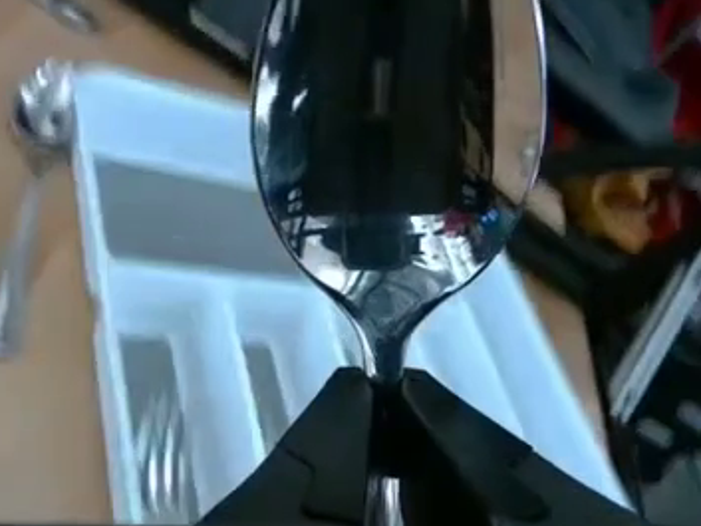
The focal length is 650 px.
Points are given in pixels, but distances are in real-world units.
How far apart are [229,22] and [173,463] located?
0.355 m

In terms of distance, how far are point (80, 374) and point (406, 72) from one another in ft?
0.762

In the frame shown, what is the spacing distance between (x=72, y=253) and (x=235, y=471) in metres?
0.136

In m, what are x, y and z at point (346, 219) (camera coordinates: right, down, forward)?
(-0.001, -0.007, 0.105)

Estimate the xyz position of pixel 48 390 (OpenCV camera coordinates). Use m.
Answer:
(-0.130, 0.055, 0.265)

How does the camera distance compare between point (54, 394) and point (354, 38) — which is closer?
point (354, 38)

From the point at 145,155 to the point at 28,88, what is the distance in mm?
73

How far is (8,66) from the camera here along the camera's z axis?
35.6cm

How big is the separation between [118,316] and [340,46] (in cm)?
22.9

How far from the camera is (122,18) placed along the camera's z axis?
0.444 metres

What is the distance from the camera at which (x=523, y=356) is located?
0.444m

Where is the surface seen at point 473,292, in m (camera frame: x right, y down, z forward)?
(0.089, 0.022, 0.477)

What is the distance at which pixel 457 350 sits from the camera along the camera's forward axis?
0.417 meters

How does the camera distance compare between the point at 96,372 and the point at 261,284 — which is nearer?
the point at 96,372

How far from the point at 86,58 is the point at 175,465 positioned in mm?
268

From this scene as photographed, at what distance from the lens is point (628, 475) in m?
0.500

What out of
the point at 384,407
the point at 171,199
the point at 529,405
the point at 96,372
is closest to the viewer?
the point at 384,407

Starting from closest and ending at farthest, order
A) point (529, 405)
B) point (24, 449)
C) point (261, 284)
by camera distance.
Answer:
point (24, 449) → point (261, 284) → point (529, 405)

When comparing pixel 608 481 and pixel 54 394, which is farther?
pixel 608 481

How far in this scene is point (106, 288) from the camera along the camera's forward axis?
10.37 inches

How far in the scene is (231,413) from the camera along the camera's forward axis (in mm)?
282

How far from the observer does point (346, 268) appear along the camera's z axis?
0.343ft

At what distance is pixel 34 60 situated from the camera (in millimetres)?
370
